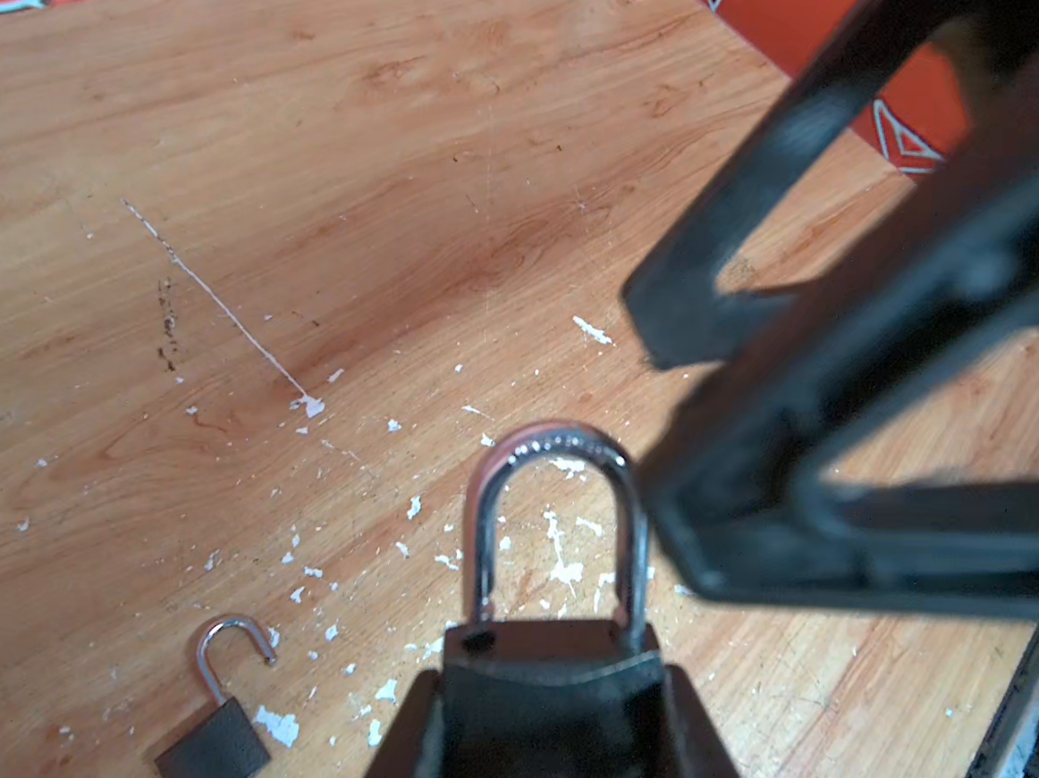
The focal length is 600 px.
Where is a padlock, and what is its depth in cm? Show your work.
Position in the image: (552, 691)
Opposite edges: (450, 630), (657, 643)
Size in the image = √((657 − 450)² + (643 − 630)²) = 207 px
Physical size ≈ 3.1 cm
Distance = focal length × physical size / size in the image = 600 × 3.1 / 207 = 9.0 cm
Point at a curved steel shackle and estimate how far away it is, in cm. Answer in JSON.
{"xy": [540, 446], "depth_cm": 9.0}
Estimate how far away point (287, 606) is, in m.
0.28
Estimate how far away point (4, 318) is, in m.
0.31
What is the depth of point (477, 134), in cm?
46.2
